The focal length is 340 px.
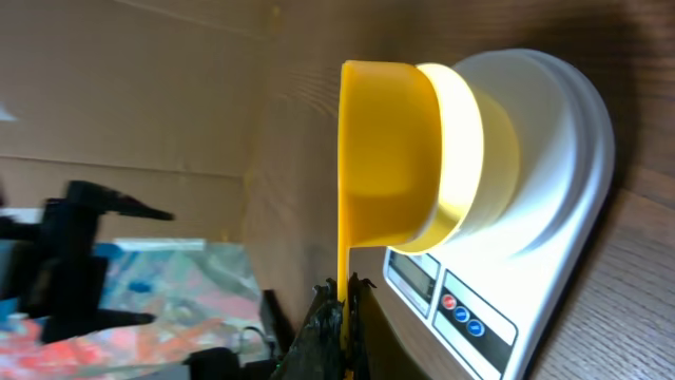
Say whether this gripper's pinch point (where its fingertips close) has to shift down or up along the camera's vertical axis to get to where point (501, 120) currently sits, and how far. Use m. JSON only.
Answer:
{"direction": "up", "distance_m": 0.072}

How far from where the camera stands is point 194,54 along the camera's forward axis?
84.1cm

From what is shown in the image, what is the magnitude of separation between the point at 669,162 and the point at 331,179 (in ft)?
1.254

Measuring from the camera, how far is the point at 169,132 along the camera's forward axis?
88.4cm

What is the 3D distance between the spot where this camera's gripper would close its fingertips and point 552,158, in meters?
0.155

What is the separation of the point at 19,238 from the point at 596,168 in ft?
1.292

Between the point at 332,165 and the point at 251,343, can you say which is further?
the point at 251,343

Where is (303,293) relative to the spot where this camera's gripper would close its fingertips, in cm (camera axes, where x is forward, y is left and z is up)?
(48.0, 5.2, -14.2)

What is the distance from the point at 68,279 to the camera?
0.972 feet

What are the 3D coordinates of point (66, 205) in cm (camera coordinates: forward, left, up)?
(29.9, 23.6, -1.5)

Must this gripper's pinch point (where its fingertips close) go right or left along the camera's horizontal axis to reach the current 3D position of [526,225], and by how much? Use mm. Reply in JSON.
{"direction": "right", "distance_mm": 110}

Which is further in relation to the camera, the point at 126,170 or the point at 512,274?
the point at 126,170

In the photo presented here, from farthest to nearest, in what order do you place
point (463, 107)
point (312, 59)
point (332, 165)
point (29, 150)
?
point (29, 150)
point (312, 59)
point (332, 165)
point (463, 107)

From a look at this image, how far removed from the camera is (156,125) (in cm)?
86.6

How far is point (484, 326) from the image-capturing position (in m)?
0.233

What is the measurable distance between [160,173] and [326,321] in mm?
959

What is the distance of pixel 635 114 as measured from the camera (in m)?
0.182

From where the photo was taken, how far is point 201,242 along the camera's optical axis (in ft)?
3.383

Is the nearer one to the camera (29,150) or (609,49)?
(609,49)

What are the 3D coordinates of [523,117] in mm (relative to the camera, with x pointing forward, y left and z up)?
(196, -109, 41)

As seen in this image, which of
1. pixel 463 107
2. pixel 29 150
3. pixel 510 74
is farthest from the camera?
pixel 29 150

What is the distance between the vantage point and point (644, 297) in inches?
6.80

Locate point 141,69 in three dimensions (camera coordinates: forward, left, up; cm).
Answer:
(80.9, 45.9, 28.4)

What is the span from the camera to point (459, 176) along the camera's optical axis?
18.1 cm

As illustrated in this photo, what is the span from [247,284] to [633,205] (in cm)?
110.7

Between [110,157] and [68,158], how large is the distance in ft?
0.288

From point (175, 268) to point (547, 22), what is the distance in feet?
3.526
